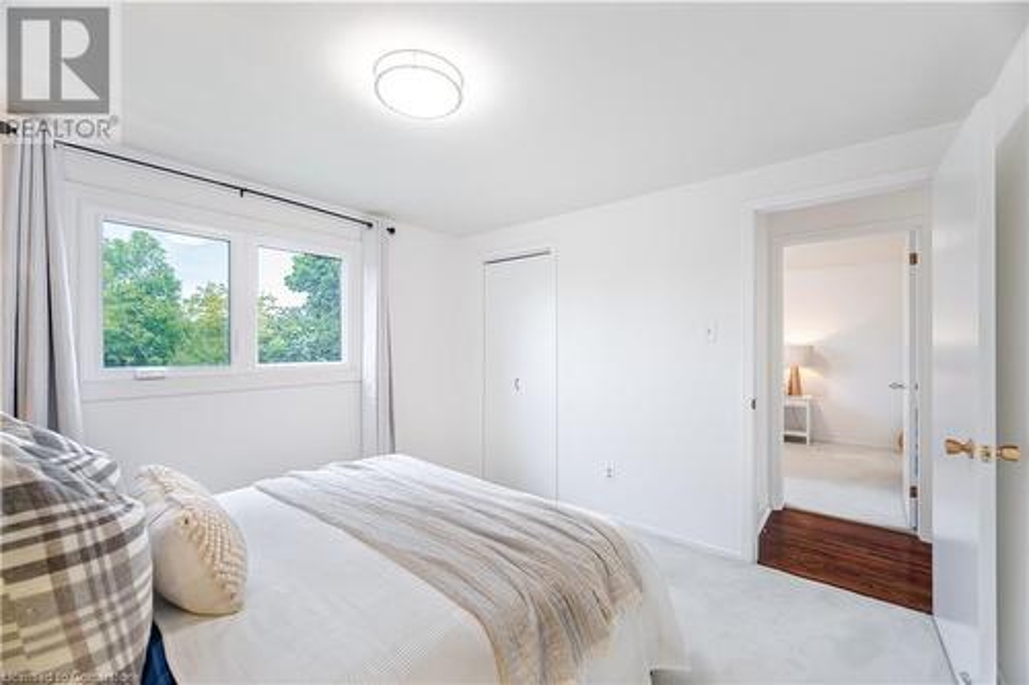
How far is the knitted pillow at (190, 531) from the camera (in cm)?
112.9
